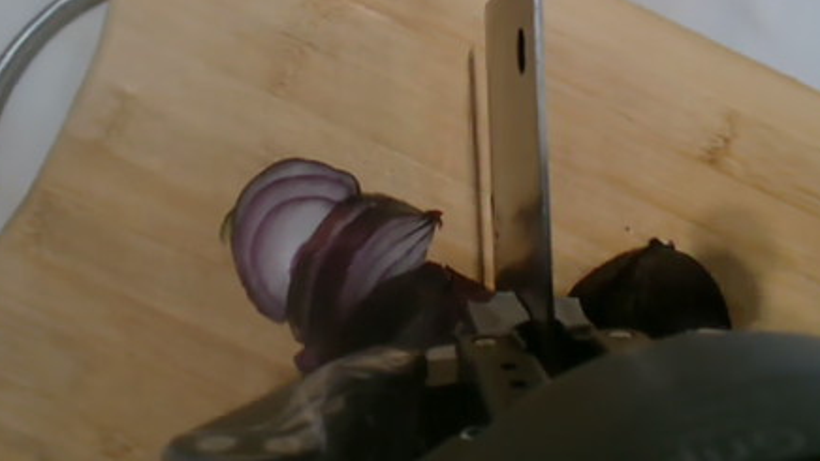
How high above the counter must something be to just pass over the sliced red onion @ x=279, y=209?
~38 millimetres
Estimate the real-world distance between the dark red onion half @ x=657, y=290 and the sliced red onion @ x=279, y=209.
~119 millimetres
